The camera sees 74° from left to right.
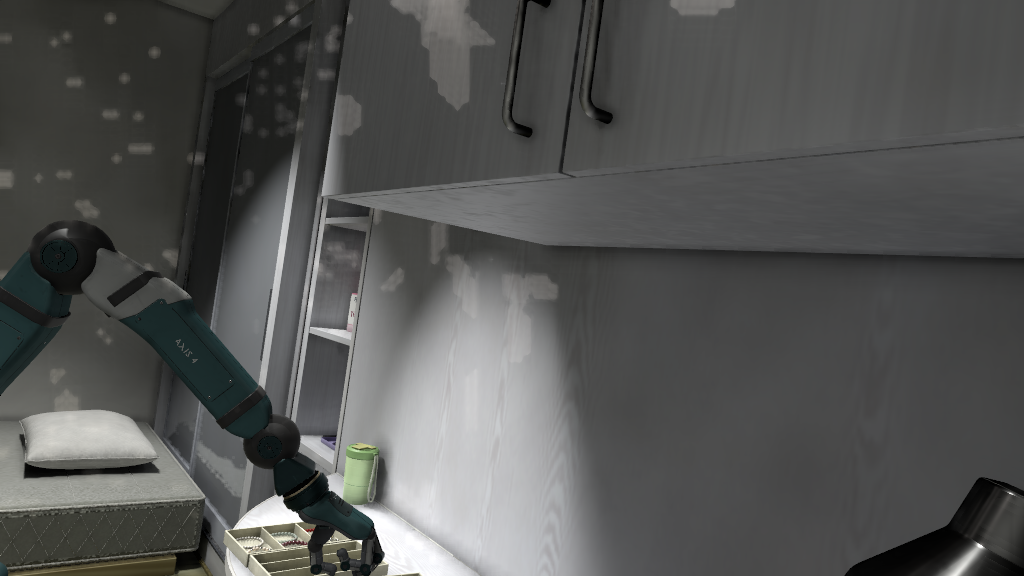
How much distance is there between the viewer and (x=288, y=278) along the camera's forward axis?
220.3 cm

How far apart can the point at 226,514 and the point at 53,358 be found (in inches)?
56.50

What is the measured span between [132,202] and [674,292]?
3115 mm

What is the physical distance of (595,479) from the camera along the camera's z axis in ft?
3.60

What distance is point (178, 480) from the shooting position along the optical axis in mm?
2546

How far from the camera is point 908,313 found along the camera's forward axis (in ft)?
2.48

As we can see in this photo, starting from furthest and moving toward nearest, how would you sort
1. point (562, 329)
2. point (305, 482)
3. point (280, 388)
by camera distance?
point (280, 388)
point (562, 329)
point (305, 482)

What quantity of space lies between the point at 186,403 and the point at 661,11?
3.17 m

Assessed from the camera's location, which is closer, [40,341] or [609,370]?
[40,341]

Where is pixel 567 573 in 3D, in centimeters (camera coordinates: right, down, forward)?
(9.2, 47.1, 112.0)

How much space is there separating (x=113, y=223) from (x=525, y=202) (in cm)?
314.6

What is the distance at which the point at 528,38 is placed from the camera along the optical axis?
63.4 cm

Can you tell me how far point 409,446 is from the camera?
1564 millimetres

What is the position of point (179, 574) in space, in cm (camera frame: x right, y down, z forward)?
(-115.5, 99.5, 235.5)

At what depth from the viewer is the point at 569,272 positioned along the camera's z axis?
120.7cm

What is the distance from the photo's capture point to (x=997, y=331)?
2.261 ft

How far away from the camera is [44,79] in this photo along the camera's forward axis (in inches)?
120.06

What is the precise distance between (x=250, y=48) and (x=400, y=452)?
2.09 meters

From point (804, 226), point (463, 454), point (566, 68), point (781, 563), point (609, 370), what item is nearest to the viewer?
point (566, 68)

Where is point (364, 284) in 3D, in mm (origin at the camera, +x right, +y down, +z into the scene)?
(-403, -10, 1855)

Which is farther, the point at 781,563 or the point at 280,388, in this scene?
the point at 280,388

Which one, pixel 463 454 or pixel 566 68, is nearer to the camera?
pixel 566 68

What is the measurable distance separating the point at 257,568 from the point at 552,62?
99.4 centimetres
